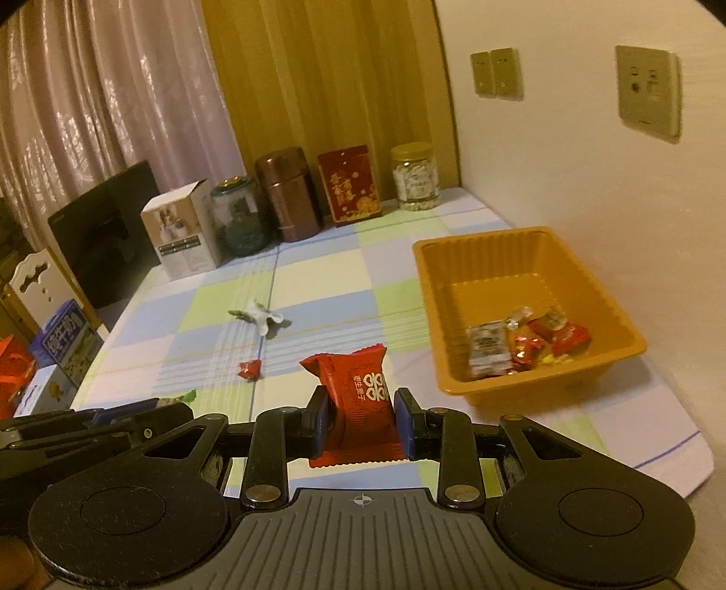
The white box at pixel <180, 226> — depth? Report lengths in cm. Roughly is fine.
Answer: 63 cm
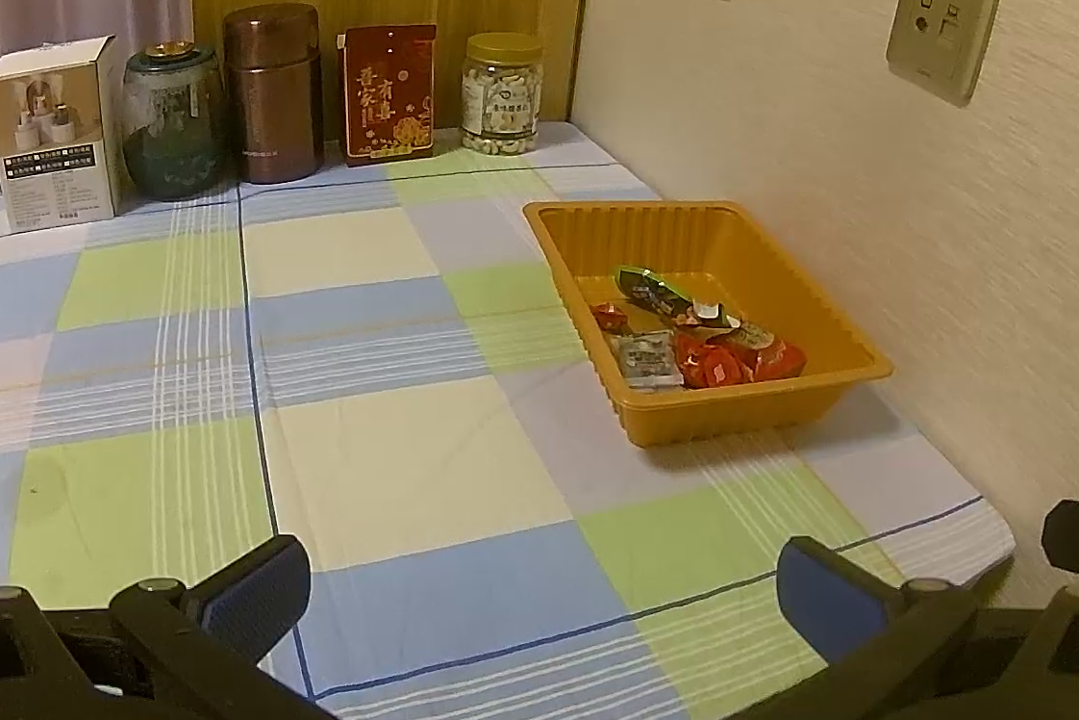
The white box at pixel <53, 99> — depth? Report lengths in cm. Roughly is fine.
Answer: 57 cm
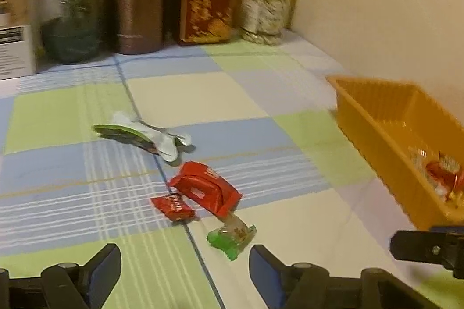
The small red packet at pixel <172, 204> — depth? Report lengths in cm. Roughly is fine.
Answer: 29 cm
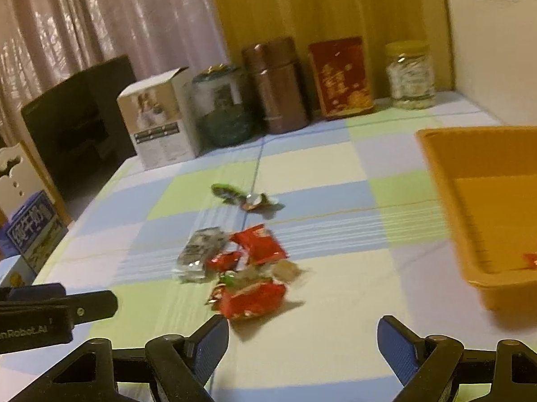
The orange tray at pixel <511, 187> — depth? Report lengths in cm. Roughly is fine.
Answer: 37 cm
